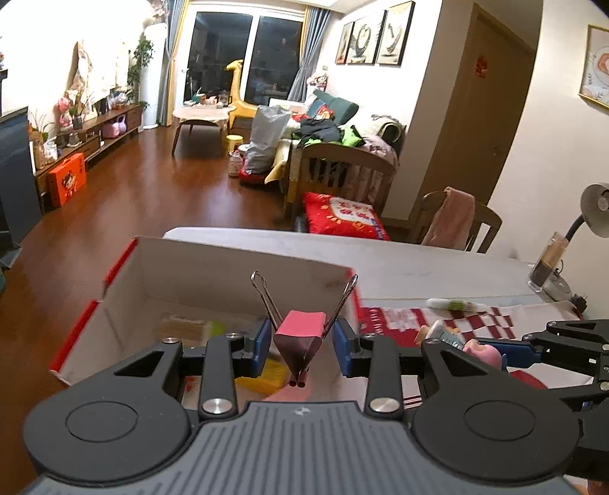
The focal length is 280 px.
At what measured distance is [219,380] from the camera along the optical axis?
7.2 cm

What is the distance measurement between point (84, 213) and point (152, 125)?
271.6 cm

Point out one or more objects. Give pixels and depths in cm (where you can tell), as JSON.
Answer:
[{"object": "glass", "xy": [548, 262]}, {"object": "desk lamp", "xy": [593, 209]}, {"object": "pink binder clip", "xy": [300, 335], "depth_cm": 12.7}, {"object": "open red box", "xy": [228, 266], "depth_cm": 34.2}]

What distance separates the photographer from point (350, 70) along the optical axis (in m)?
3.00

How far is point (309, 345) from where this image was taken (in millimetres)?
125

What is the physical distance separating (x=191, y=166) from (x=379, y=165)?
2084 millimetres

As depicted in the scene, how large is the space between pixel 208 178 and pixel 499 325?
253.6 centimetres

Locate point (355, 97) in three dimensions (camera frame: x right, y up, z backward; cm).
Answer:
(61.2, 178.9, -287.8)

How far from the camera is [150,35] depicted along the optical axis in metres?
2.81

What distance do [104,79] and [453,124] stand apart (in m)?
3.63

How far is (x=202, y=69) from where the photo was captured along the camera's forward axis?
367.3 centimetres

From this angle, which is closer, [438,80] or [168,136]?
[438,80]

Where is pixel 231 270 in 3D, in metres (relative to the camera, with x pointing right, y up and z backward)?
(-0.086, -0.019, -0.345)

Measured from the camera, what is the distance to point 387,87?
2.15m

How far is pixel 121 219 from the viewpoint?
1717 millimetres

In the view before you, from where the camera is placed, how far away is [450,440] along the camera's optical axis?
42mm

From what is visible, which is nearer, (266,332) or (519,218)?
(266,332)

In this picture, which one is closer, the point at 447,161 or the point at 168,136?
the point at 447,161
